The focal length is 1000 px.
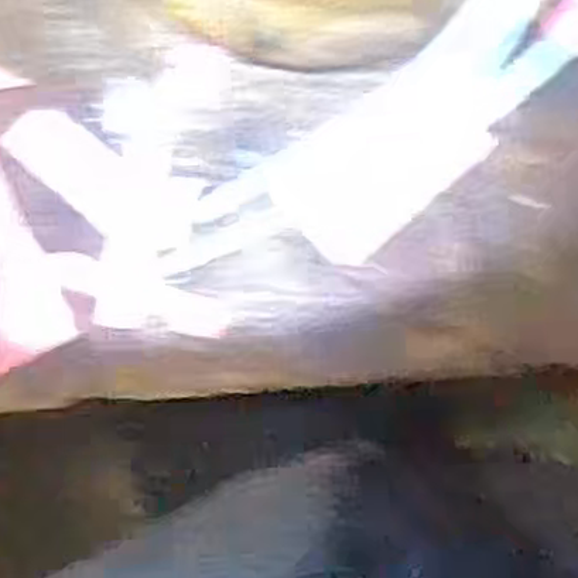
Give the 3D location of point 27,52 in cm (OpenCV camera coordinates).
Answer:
(-11.5, -10.4, 43.2)

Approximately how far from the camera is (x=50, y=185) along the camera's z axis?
424 millimetres

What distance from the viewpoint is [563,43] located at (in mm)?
429

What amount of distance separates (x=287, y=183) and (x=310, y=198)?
0.038 feet

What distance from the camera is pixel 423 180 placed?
43.0cm

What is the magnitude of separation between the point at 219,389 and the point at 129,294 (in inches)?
2.16

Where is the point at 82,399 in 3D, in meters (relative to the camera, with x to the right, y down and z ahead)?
(-0.086, 0.046, 0.415)

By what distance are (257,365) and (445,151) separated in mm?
119

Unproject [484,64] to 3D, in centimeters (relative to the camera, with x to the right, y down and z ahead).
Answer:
(8.1, -9.4, 42.5)

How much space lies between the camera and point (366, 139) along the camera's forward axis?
42.6 centimetres

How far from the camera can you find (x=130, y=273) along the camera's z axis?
421 millimetres

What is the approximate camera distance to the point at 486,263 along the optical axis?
17.15 inches

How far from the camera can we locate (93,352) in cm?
41.8

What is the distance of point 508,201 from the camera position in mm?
434

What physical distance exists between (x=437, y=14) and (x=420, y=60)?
0.019m

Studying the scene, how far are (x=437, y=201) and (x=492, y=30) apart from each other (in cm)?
7.4

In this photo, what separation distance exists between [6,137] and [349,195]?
5.90 inches

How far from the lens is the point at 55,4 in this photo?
17.09 inches
